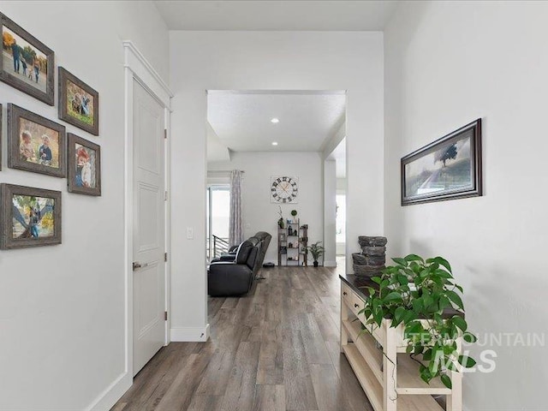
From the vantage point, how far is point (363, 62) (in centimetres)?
315

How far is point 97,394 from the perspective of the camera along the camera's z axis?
6.28 feet

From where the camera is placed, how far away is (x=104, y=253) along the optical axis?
6.58ft

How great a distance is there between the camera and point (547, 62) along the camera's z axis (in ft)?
4.15

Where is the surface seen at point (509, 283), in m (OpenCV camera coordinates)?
(1.08, 0.36, 1.48)

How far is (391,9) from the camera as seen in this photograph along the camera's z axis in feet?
9.23

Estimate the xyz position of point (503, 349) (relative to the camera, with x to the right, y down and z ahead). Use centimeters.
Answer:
(108, 68, 152)

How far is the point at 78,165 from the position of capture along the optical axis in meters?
1.74

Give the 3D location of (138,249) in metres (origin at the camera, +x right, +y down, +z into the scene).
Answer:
(-1.05, 0.34, 2.51)

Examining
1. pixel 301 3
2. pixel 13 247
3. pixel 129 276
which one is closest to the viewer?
pixel 13 247

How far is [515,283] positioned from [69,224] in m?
2.16

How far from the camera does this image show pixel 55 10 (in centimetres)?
157

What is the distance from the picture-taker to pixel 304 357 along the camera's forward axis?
2.78 meters

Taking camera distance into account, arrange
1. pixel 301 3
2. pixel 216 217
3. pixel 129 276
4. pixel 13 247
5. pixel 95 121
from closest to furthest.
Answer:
pixel 13 247 → pixel 95 121 → pixel 129 276 → pixel 301 3 → pixel 216 217

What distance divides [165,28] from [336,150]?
14.6 ft

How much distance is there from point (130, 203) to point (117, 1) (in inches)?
54.2

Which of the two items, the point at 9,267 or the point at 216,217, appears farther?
the point at 216,217

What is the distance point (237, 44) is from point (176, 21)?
23.3 inches

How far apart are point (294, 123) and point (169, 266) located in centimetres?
366

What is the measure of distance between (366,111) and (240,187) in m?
5.29

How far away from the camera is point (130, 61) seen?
2334 millimetres

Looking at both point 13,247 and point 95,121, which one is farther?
point 95,121
